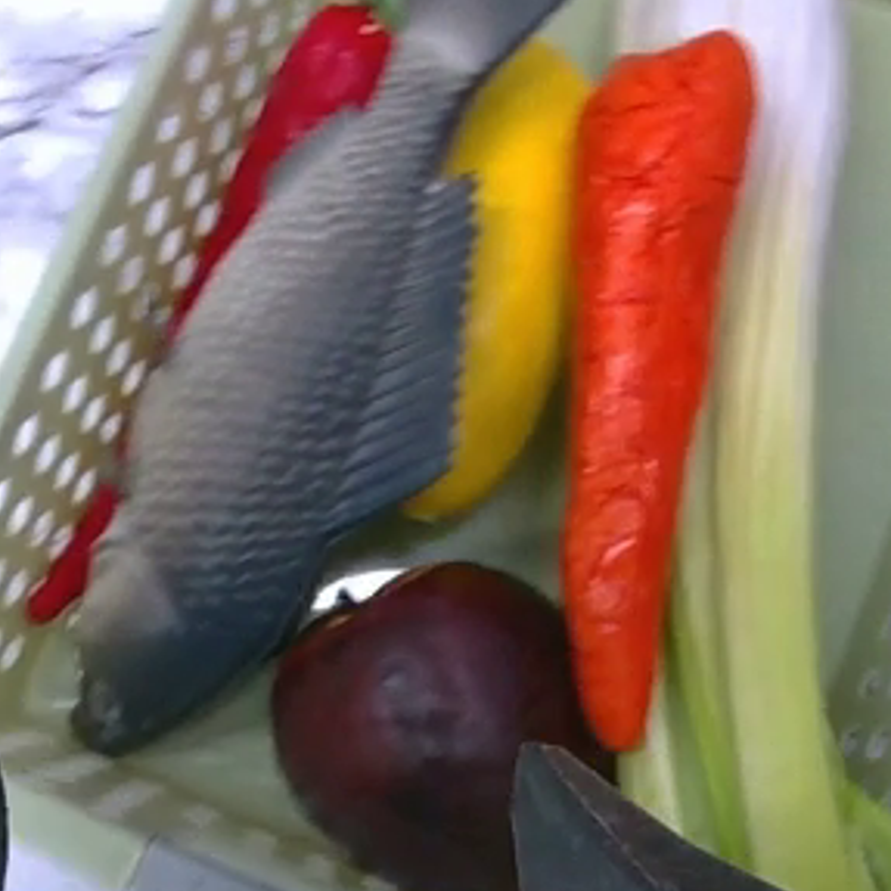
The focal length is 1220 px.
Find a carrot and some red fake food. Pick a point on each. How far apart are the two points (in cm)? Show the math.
Carrot: pixel (665, 125), depth ≈ 23.7 cm
Red fake food: pixel (330, 72), depth ≈ 27.4 cm
Gap across the image ≈ 7.0 cm
Depth gap = 27.4 - 23.7 = 3.7 cm
Total distance = sqrt(gap across the image^2 + depth gap^2) = sqrt(7.0^2 + 3.7^2) = 7.9 cm
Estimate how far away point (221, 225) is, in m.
0.297
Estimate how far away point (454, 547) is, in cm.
30.9
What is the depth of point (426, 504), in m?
0.275
